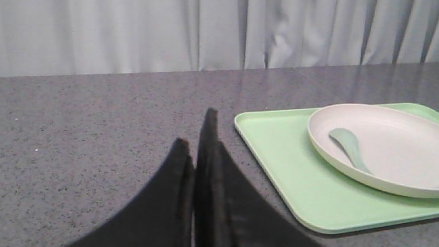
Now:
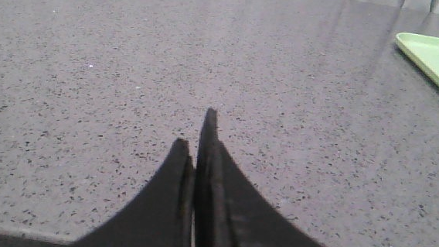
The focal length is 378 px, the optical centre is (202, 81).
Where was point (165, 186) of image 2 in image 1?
on the gripper
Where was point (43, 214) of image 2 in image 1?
out of view
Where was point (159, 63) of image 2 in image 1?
[23, 233]
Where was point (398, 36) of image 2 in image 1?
[235, 119]
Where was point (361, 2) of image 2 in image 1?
[211, 71]
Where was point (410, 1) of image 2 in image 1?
[249, 63]
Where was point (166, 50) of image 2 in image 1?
[29, 209]
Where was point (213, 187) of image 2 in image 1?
on the gripper
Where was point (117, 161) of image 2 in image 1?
out of view
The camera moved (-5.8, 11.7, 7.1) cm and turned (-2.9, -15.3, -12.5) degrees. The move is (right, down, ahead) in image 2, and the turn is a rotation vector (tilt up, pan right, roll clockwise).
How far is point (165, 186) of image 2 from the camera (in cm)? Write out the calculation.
Same point in image 1: it moves with the camera, so can't triangulate
Estimated depth ~ 8.9 cm
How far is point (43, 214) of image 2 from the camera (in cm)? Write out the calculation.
Same point in image 1: out of view, so can't triangulate
Estimated depth ~ 18.6 cm
